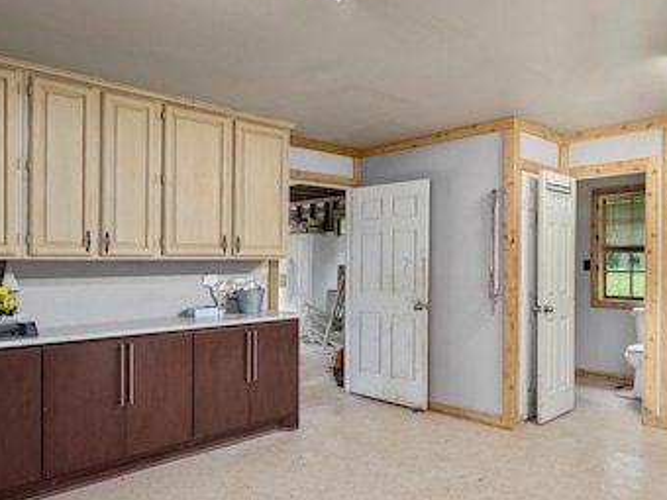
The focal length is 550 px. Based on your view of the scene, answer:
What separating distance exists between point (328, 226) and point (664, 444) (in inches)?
234

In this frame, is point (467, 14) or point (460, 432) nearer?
point (467, 14)

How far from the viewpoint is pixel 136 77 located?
3.64 m

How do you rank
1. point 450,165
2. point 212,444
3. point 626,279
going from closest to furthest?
point 212,444, point 450,165, point 626,279

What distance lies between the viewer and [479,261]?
15.2 feet

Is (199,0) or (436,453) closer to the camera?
(199,0)

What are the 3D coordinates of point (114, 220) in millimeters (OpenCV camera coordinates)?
(-1432, -190, 3718)

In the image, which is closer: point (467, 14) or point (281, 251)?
point (467, 14)

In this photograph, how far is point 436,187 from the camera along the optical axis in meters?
4.98

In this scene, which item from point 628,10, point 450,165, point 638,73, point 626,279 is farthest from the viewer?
point 626,279

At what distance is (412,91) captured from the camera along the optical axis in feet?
12.3

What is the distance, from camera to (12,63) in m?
3.31

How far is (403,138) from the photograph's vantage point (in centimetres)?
516

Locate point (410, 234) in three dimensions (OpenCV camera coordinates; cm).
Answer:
(73, -14, 497)

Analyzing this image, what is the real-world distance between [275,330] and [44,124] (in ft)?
6.85

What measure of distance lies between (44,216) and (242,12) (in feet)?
5.90

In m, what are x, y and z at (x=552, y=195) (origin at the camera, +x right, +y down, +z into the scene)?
(1.88, -0.47, 4.55)

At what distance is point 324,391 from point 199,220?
8.07 feet

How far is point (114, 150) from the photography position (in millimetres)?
3723

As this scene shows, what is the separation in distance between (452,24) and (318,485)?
8.91ft

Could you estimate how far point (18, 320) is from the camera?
3300mm

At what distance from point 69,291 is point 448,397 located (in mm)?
3167

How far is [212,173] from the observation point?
165 inches
